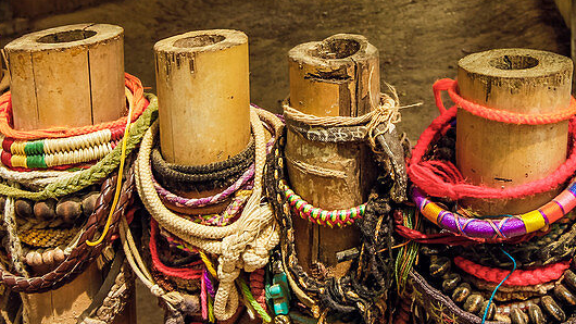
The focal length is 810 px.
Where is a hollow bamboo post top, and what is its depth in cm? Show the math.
Location: (512, 139)
Opposite edges: (499, 212), (523, 50)
Size in pixels = sqrt((523 - 499)^2 + (212 - 50)^2) = 164 px
Physical size: about 6.5 cm
Distance from the camera = focal length * physical size / size in pixels = 810 * 6.5 / 164 = 32.1 cm
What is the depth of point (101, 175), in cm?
35.6
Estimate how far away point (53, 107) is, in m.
0.362
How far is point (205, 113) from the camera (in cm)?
35.1
